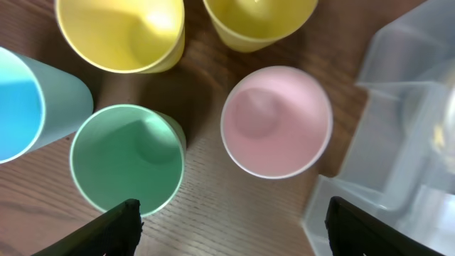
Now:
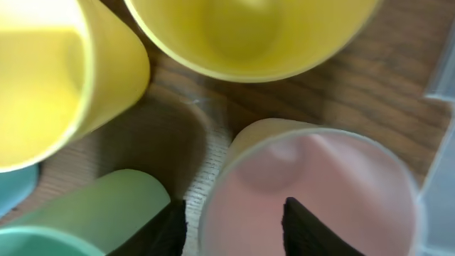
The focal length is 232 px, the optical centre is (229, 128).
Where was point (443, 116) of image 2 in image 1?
[364, 97]
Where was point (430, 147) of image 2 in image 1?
[358, 118]
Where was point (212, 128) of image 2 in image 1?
[218, 90]
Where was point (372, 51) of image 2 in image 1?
[322, 52]
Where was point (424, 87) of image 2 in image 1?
[354, 79]
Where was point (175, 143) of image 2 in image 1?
[193, 100]
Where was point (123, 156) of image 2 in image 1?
[155, 105]
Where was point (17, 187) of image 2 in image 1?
[83, 115]
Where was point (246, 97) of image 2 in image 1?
[243, 73]
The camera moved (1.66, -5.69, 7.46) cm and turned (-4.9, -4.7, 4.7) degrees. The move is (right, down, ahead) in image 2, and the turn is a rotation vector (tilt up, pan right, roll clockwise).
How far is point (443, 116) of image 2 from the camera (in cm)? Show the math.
Match in image 1: (364, 97)
Lens distortion: small
Without the rotation = (364, 97) rotated by (4.9, 4.7, -4.7) degrees = (389, 62)
Disparity in x = 389 - 443 = -54 px
Pixels from centre = 389 - 229 = 160 px
Depth = (focal length * move right - pixels from centre * move ahead) / disparity = (232 * 1.66 - 160 * 7.46) / (-54) = (385.12 - 1193.6) / (-54) = -808.48 / (-54) = 15.0 cm
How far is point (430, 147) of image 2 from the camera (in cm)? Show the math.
Match in image 1: (358, 118)
Lens distortion: small
Without the rotation = (358, 118) rotated by (4.9, 4.7, -4.7) degrees = (383, 85)
Disparity in y = 85 - 147 = -62 px
Pixels from centre = 85 - 128 = -43 px
Depth = (focal length * move down - pixels from centre * move ahead) / disparity = (232 * (-5.69) - (-43) * 7.46) / (-62) = (-1320.08 - (-320.78)) / (-62) = -999.3 / (-62) = 16.1 cm
